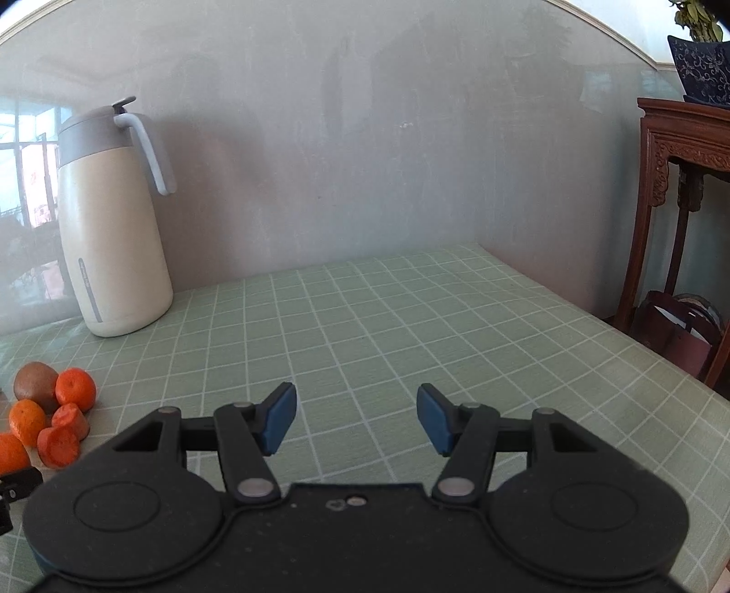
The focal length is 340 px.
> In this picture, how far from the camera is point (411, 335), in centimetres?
The camera is 29.7 cm from point (411, 335).
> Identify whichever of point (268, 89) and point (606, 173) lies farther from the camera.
Point (606, 173) is farther.
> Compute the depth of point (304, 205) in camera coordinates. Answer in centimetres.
It's about 45.8 cm away.
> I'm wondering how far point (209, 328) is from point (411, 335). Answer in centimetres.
20.3 cm
